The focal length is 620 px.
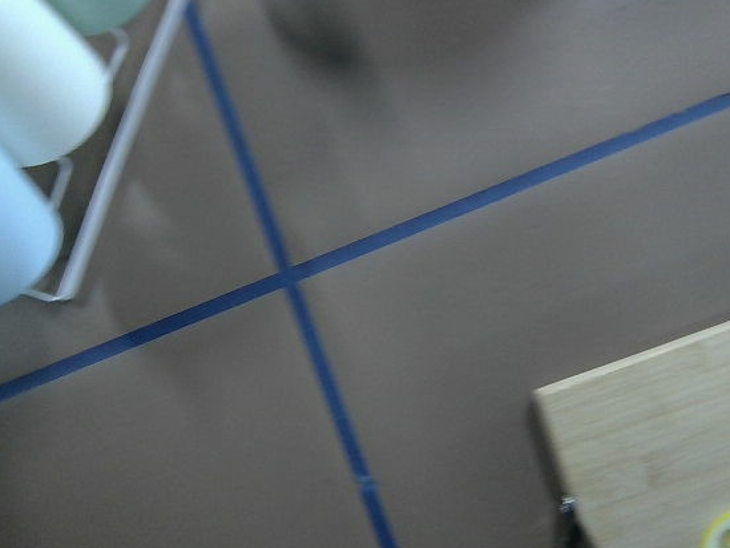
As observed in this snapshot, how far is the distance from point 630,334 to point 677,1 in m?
0.213

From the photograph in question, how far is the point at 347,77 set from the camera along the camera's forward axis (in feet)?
1.315

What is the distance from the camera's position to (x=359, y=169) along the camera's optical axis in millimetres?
396

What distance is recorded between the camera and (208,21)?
411mm

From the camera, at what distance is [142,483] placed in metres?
0.389

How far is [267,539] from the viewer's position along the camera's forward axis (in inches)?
15.01

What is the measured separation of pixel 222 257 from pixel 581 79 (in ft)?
0.836

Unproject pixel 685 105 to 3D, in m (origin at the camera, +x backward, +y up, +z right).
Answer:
(-0.384, 0.105, 0.201)

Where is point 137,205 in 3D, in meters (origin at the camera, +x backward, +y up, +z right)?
(-0.404, 0.045, -0.148)

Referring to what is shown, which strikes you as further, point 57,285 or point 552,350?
point 57,285

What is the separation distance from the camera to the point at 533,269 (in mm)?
383

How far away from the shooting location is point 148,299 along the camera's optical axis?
0.398 metres

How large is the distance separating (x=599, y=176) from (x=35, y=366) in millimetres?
378

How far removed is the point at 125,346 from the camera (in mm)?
397

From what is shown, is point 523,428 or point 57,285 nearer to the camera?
point 523,428

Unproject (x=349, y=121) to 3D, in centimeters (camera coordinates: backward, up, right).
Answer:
(-39.9, 9.8, -1.0)

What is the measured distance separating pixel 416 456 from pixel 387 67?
24.7 centimetres

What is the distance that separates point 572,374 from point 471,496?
0.317 feet

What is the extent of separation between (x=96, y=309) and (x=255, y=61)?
0.626 ft

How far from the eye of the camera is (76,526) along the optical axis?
39.0cm
